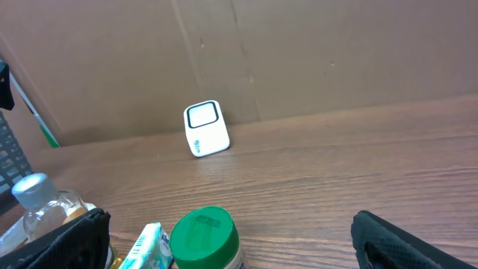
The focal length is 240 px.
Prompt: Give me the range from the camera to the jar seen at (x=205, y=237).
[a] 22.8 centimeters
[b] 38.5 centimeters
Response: a

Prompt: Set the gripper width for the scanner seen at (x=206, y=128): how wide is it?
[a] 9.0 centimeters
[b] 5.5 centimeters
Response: a

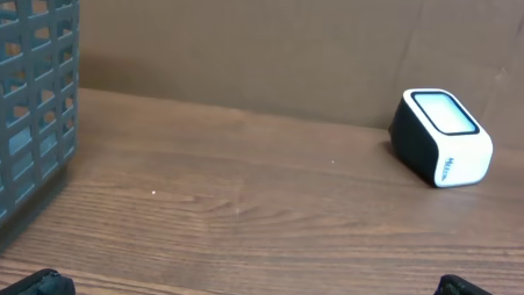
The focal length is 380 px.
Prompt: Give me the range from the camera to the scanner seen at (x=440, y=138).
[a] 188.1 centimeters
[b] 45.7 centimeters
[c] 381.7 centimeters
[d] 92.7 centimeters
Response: b

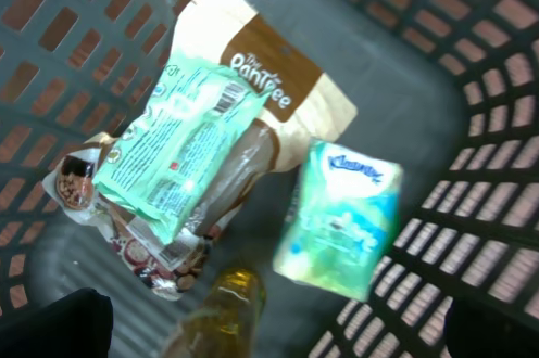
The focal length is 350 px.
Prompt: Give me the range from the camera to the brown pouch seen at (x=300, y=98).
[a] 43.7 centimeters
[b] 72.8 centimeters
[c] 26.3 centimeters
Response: c

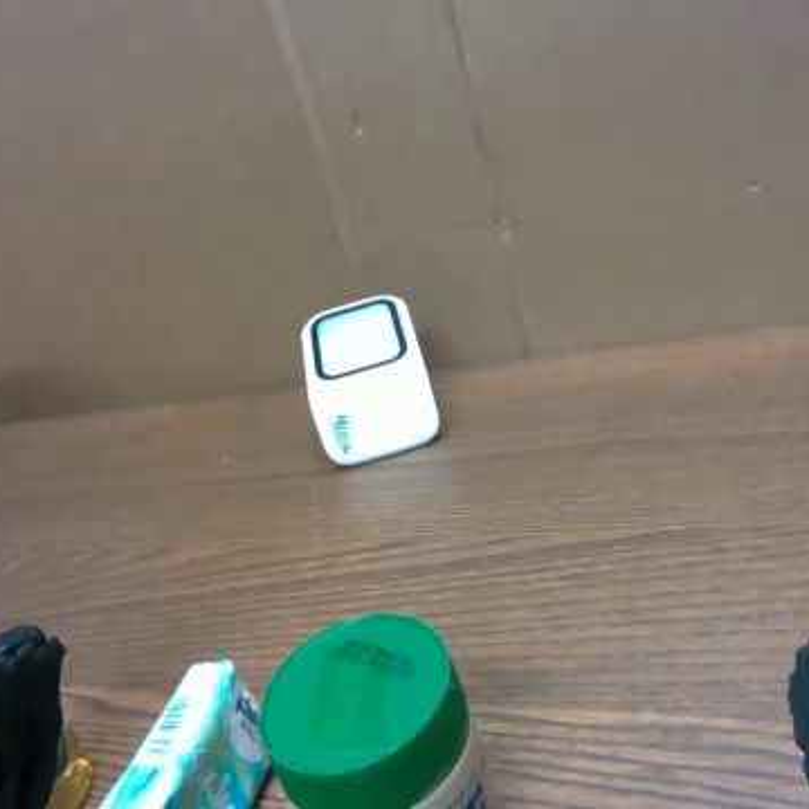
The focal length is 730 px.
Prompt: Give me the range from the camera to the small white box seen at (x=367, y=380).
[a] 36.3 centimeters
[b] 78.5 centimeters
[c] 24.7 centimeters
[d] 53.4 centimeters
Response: d

